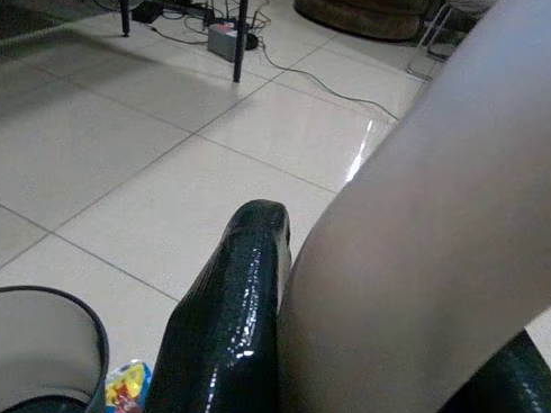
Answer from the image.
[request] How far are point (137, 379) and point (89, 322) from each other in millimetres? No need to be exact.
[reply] 201 mm.
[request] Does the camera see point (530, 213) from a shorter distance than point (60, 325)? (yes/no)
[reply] Yes.
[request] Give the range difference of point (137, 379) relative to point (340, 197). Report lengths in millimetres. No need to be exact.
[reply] 673 mm.
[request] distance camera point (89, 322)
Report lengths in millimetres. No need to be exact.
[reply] 583 mm.
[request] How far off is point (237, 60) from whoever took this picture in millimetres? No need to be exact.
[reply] 1485 mm.
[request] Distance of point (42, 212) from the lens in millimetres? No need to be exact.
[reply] 979 mm.
